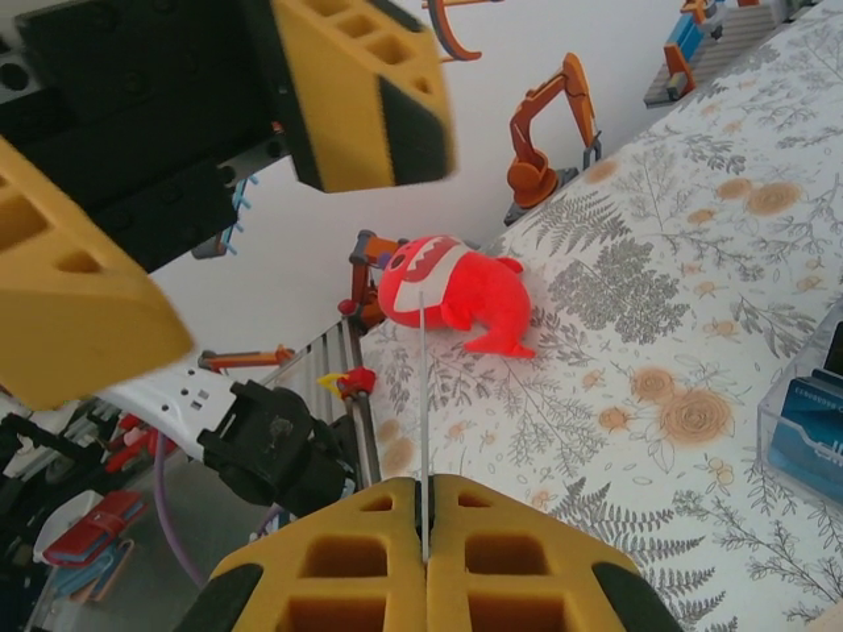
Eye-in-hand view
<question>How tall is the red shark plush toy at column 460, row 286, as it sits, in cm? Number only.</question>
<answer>9.2</answer>
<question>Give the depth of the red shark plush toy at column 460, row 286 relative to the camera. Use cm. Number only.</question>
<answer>52.5</answer>
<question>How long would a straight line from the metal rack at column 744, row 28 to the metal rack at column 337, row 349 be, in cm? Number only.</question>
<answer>69.4</answer>
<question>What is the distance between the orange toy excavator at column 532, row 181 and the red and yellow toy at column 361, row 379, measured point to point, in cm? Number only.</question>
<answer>36.9</answer>
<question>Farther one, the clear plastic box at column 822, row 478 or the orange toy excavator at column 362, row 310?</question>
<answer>orange toy excavator</answer>
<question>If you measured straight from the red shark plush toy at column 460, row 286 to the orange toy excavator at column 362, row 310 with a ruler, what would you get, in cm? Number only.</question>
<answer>27.9</answer>
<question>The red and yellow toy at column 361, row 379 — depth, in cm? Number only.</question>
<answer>60.4</answer>
